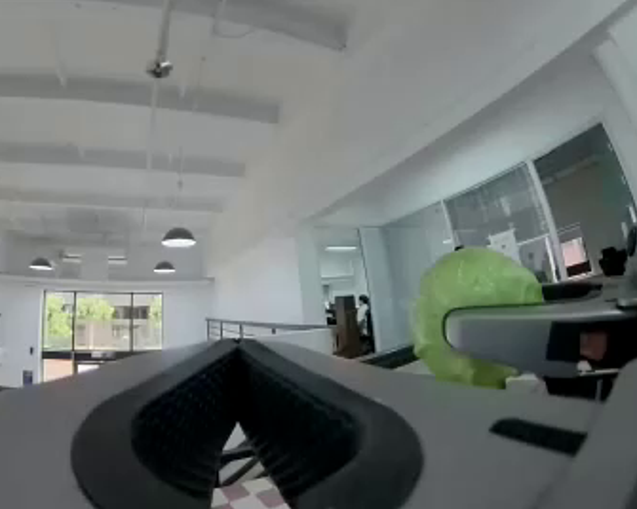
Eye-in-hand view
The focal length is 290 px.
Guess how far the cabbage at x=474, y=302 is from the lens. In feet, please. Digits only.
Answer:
0.6
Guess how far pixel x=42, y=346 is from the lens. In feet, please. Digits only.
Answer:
15.0
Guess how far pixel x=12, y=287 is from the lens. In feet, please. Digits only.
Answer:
14.0
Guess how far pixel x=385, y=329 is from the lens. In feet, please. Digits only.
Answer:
15.0
